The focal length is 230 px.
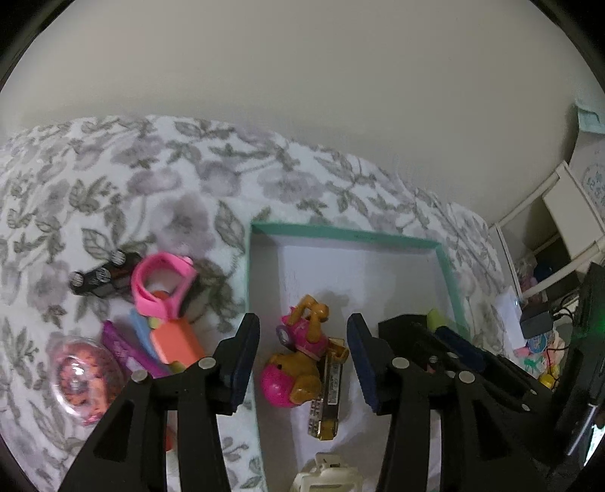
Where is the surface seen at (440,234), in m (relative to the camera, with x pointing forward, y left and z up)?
(0.312, -0.216, 0.039)

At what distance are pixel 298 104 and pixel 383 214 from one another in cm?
19.9

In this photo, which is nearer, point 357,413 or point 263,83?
point 357,413

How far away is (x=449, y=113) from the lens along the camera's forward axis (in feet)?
0.842

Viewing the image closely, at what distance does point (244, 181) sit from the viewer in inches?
9.52

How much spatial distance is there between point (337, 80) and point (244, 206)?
223 millimetres

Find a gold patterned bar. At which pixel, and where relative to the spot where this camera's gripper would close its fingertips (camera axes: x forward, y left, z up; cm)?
(328, 394), offset (1.4, -2.0, -6.0)

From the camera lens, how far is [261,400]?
148 mm

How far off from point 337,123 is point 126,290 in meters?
0.339

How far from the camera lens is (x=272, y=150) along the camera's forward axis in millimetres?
279

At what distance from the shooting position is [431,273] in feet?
0.857

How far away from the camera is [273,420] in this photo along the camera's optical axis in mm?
143

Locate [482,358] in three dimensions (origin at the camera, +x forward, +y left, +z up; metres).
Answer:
(0.121, -0.134, -0.073)

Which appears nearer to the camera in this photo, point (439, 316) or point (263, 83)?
point (439, 316)

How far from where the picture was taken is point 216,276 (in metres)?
0.185

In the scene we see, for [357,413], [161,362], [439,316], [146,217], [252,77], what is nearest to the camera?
[161,362]

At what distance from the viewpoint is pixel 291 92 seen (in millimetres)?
266

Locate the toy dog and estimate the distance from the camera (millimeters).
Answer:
(299, 360), 141 millimeters

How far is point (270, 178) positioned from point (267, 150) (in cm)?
5.6
